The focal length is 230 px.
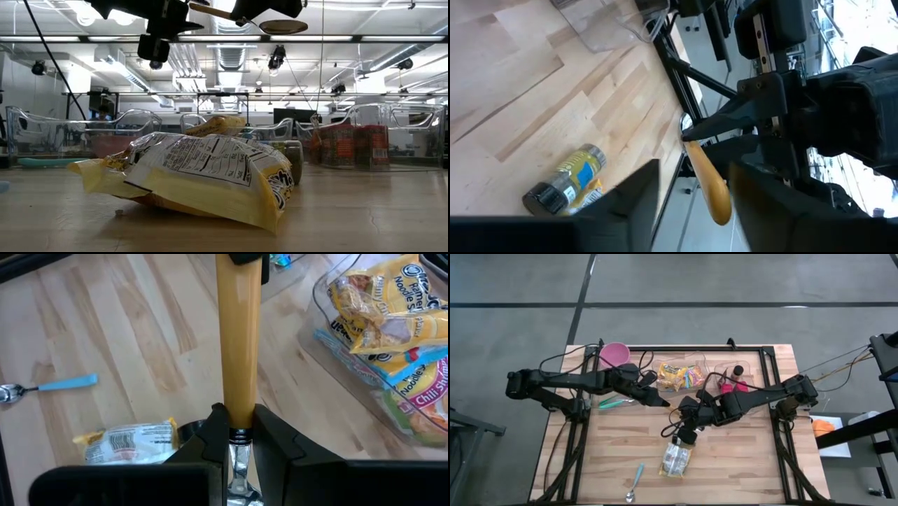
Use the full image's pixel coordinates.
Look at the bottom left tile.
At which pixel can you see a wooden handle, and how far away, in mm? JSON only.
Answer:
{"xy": [238, 337], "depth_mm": 92}

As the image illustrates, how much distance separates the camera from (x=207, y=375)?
0.342 meters

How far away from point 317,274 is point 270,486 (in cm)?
40.1

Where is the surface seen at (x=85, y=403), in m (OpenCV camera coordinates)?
(-0.204, 0.036, 0.337)

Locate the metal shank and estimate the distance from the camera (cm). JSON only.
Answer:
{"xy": [238, 434], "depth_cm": 10.3}

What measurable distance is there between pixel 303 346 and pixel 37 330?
1.432 feet

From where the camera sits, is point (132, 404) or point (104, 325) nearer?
point (132, 404)

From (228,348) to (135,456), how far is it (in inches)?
9.07

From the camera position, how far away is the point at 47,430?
1.073 ft

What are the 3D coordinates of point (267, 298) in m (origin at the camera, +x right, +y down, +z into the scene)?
(0.075, -0.134, 0.375)

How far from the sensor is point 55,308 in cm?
38.9

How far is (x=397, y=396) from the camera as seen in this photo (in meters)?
0.268

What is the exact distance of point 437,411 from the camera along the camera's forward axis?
26.8cm

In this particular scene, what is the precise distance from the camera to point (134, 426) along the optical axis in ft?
0.921

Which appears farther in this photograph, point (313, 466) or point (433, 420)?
point (433, 420)

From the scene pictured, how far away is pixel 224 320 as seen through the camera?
9.1 centimetres

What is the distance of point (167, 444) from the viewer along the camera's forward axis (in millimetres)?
277

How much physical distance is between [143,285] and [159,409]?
223mm

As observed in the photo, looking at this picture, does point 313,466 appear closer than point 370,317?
Yes
